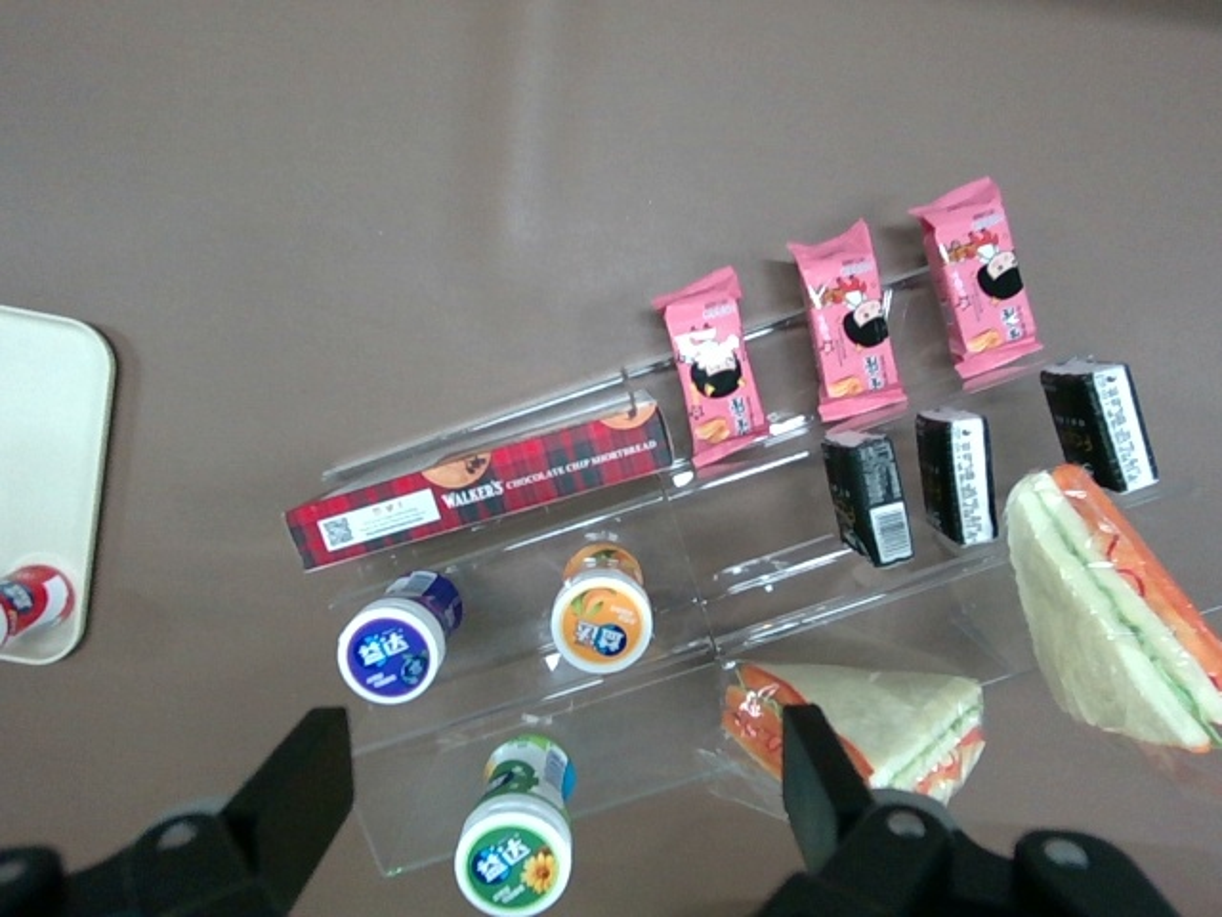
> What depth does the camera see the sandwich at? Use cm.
~35 cm
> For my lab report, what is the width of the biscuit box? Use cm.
~4 cm
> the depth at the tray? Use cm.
~55 cm
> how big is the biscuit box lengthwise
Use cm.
~24 cm
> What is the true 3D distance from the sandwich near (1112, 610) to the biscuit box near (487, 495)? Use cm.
~33 cm
